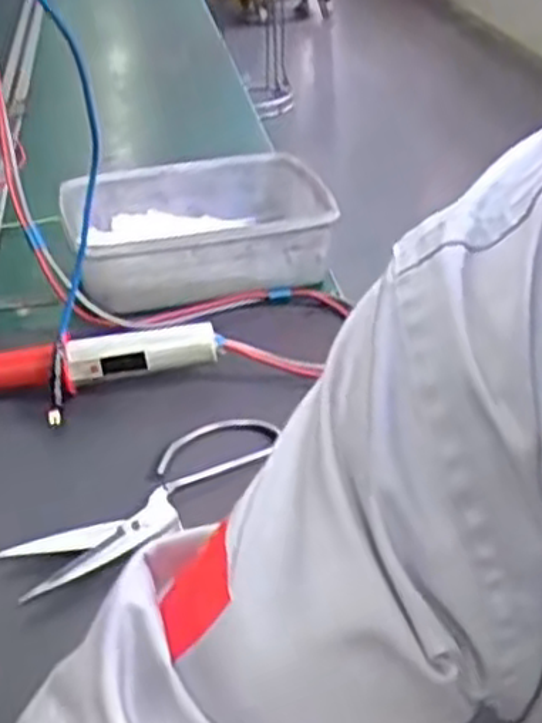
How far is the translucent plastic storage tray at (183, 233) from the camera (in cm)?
79.7
